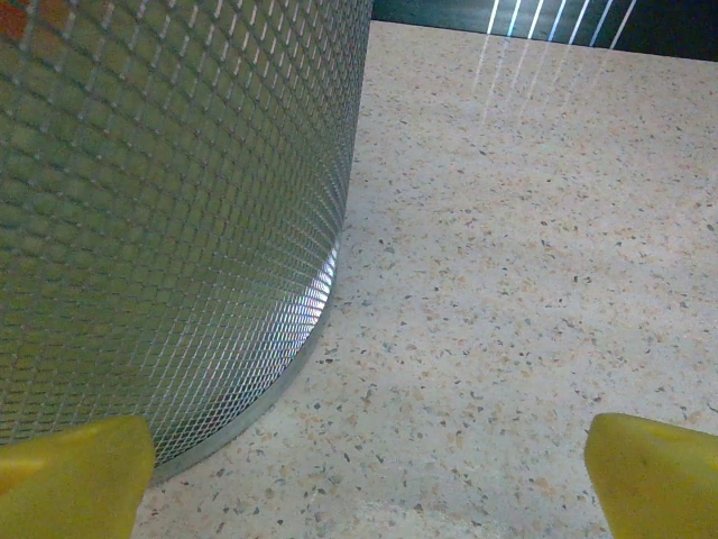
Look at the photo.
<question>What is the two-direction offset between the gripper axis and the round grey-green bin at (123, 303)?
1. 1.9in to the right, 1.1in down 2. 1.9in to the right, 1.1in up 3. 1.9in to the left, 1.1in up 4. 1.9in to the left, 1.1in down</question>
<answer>3.</answer>
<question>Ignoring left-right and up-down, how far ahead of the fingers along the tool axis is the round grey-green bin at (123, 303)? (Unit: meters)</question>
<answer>0.006m</answer>
